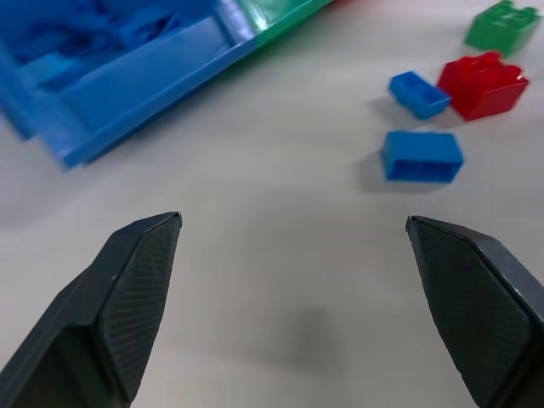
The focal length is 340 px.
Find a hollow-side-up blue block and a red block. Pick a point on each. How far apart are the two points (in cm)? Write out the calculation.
Hollow-side-up blue block: pixel (414, 156), depth ≈ 16.0 cm
Red block: pixel (486, 87), depth ≈ 18.5 cm
Difference in the image plane ≈ 6.8 cm
Depth difference = 18.5 − 16.0 = 2.5 cm
Straight-line distance = √(difference in the image plane² + depth difference²) = √(6.8² + 2.5²) = 7.2 cm
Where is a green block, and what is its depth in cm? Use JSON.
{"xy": [503, 29], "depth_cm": 23.4}
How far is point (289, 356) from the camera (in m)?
0.11
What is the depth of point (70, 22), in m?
0.23
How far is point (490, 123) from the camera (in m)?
0.20
